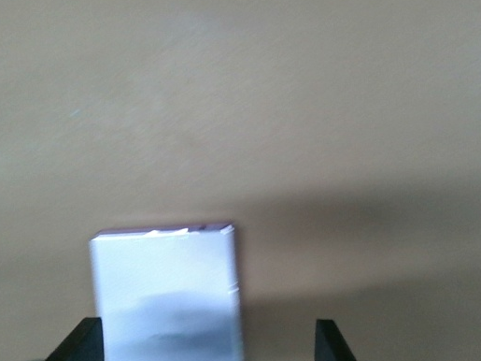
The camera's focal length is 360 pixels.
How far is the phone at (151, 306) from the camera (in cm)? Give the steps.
Actual span ≈ 7.6 cm
Opposite edges: (97, 310), (239, 301)
Span in the image = √((239 - 97)² + (310 - 301)²) = 142 px
Depth = focal length × actual span / span in the image = 360 × 7.6 / 142 = 19.3 cm
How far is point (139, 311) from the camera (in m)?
0.190
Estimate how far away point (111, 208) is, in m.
0.205
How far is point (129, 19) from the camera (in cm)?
19.4
